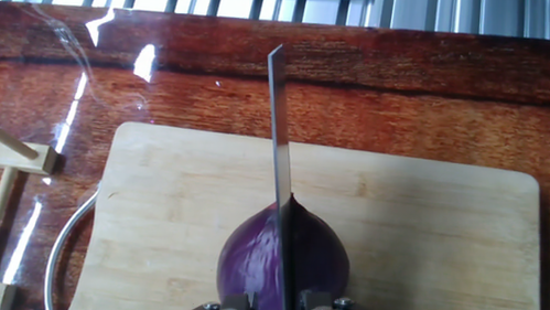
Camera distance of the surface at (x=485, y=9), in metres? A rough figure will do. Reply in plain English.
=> In camera coordinates, the surface at (x=485, y=9) has a depth of 0.45 metres.
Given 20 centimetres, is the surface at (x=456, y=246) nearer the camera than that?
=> no
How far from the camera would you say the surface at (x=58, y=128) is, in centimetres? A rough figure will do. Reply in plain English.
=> In this image, the depth of the surface at (x=58, y=128) is roughly 43 centimetres.
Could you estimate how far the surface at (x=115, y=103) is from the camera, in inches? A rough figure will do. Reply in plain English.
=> The camera is separated from the surface at (x=115, y=103) by 17 inches.
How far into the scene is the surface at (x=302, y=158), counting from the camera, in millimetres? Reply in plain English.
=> The estimated depth of the surface at (x=302, y=158) from the camera is 393 millimetres.
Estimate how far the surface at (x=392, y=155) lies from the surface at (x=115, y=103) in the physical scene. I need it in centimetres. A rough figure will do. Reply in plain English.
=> The segment joining the surface at (x=115, y=103) and the surface at (x=392, y=155) has a length of 24 centimetres.
